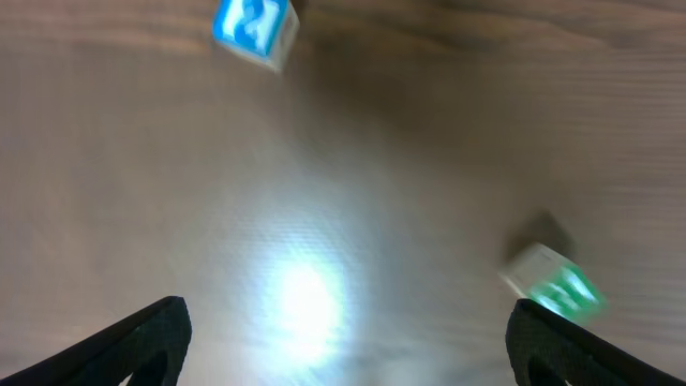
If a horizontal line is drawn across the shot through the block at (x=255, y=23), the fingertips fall below it.
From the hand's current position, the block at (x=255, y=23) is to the left.
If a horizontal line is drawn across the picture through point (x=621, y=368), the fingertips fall above it.
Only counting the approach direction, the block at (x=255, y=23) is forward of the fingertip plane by 4.3 inches.
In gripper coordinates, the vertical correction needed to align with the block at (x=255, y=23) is 2.9 inches up.
